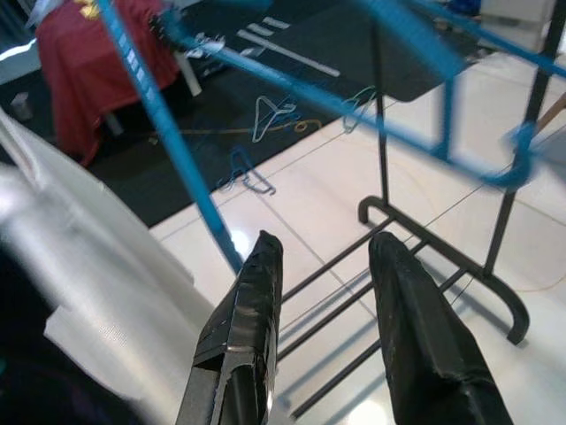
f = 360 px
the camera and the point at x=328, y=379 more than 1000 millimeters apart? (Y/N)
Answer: N
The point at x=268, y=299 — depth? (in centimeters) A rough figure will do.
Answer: 8 centimeters
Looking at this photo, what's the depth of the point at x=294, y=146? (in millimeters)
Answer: 1285 millimeters
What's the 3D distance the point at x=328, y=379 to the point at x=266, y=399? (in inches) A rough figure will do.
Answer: 31 inches
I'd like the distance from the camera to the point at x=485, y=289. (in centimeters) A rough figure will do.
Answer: 83 centimeters
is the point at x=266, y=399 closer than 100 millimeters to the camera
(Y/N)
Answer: Y
